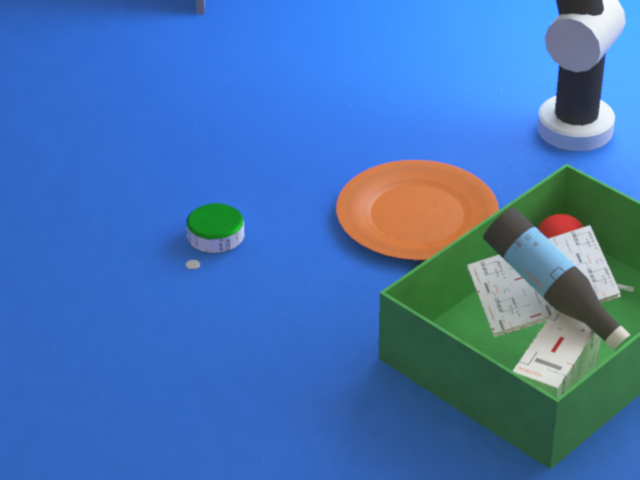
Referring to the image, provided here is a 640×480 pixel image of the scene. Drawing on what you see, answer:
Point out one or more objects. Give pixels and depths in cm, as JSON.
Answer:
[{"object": "can", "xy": [215, 228], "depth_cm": 257.3}, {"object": "plate", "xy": [413, 207], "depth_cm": 265.9}]

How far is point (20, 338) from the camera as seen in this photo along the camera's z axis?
8.005 feet

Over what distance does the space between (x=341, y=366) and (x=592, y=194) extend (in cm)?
45.8

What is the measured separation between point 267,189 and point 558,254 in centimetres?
56.6

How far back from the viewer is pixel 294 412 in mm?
2322

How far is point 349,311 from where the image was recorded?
248.0cm

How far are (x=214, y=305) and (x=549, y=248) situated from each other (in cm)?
49.4

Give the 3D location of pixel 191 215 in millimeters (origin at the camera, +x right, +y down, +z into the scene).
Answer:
(-191, -36, 2597)

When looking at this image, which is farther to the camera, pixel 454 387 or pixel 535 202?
pixel 535 202

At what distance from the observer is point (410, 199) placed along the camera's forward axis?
2675 mm

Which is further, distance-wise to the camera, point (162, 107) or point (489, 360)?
point (162, 107)

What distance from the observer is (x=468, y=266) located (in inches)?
94.86

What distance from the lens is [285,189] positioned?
2.703m

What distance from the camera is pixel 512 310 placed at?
2352 mm

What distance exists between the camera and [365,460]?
2.253 meters

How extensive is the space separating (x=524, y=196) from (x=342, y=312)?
1.008 feet

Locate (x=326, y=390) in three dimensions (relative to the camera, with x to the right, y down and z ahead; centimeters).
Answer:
(0.9, 20.2, 235.5)

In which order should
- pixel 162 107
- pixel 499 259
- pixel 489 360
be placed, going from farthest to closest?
pixel 162 107, pixel 499 259, pixel 489 360
